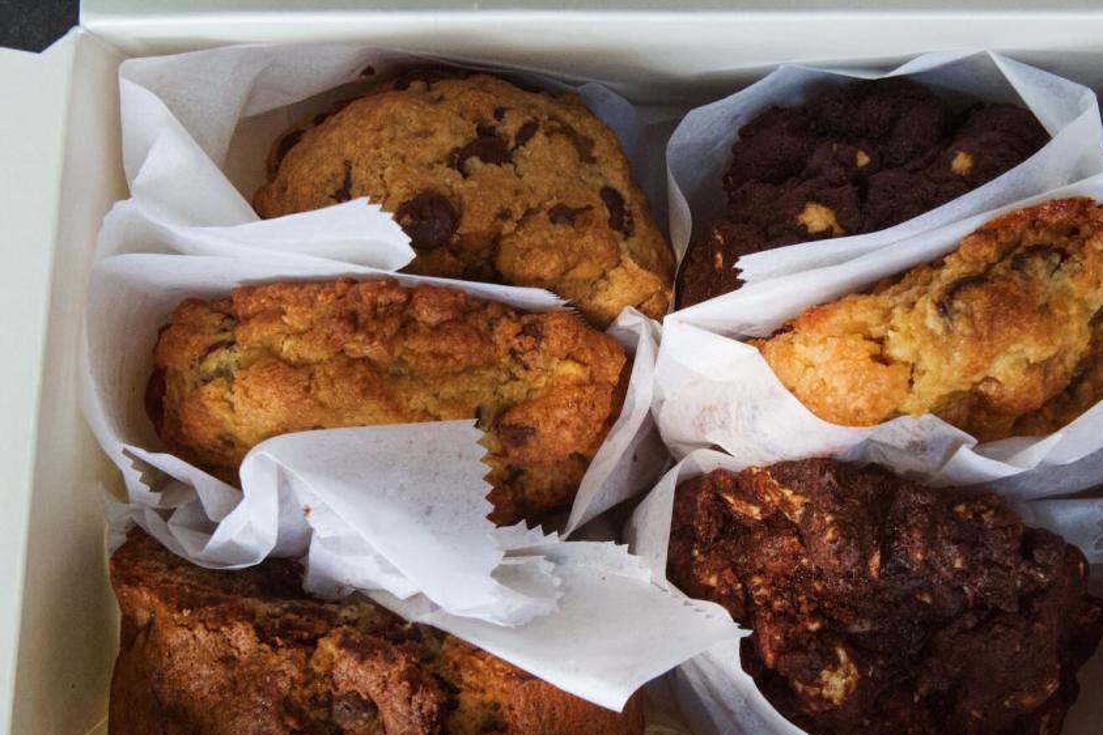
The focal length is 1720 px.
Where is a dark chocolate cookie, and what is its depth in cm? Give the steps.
Position in the image: (891, 608)
Opposite edges: (671, 522), (1076, 679)
Size in pixels = sqrt((1076 - 671)^2 + (679 - 522)^2) = 434 px
Physical size: about 8.4 cm
Distance from the camera = focal length * physical size / size in pixels = 1720 * 8.4 / 434 = 33.3 cm
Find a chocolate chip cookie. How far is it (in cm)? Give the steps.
Position in the image: (391, 377)
Opposite edges: (156, 357), (623, 396)
Size in pixels = sqrt((623 - 156)^2 + (396 - 357)^2) = 469 px
Physical size: about 9.1 cm
Distance from the camera = focal length * physical size / size in pixels = 1720 * 9.1 / 469 = 33.4 cm
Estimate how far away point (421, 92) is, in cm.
34.6
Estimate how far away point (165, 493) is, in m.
0.345
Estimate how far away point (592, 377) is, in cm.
33.9
